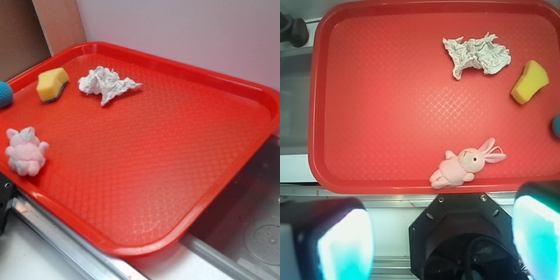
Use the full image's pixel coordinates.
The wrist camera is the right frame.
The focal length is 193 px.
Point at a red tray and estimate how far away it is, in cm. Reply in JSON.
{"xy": [385, 105], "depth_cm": 28.3}
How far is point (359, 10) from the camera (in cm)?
28.6
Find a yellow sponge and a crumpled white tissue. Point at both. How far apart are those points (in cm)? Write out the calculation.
Yellow sponge: at (530, 81), depth: about 26.4 cm
Crumpled white tissue: at (475, 55), depth: about 26.1 cm
Difference across the image: about 8.5 cm
Depth difference = 26.4 - 26.1 = 0.3 cm
Distance = sqrt(difference across the image^2 + depth difference^2) = sqrt(8.5^2 + 0.3^2) = 8.5 cm
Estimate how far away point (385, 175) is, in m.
0.28
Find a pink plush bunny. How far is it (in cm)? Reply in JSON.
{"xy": [463, 164], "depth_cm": 24.9}
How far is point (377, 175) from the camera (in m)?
0.28
